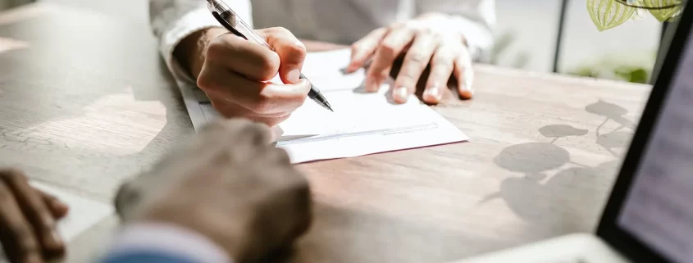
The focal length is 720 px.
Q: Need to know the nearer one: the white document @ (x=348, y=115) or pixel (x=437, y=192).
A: Pixel (x=437, y=192)
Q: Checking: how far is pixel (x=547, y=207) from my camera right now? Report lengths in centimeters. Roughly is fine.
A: About 52 centimeters
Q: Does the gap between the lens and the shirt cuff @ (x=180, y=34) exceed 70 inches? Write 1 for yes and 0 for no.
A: 0
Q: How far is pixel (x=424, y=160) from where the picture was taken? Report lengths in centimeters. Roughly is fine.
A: About 58 centimeters
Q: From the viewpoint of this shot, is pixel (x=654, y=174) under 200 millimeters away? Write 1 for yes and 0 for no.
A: 0
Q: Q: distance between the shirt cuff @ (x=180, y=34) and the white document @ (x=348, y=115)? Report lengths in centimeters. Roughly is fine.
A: About 23 centimeters
